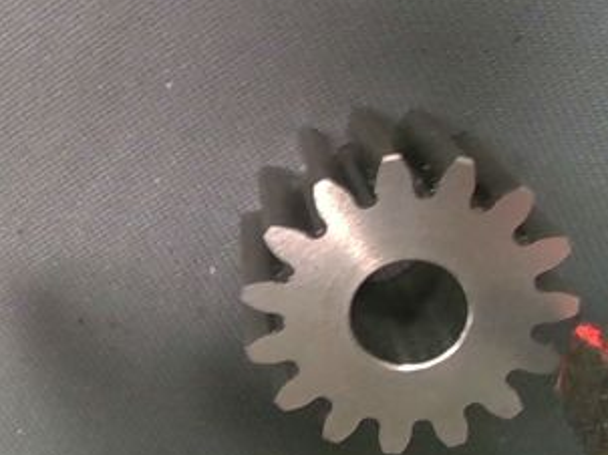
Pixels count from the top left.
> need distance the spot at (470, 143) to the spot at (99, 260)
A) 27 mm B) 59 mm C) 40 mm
B
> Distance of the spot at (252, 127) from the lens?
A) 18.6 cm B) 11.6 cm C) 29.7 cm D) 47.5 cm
B
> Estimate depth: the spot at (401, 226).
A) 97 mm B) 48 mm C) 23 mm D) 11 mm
A
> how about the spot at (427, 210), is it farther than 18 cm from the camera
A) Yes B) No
B
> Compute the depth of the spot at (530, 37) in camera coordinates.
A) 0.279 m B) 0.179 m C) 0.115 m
C
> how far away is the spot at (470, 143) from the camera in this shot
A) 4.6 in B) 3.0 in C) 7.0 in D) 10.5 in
A
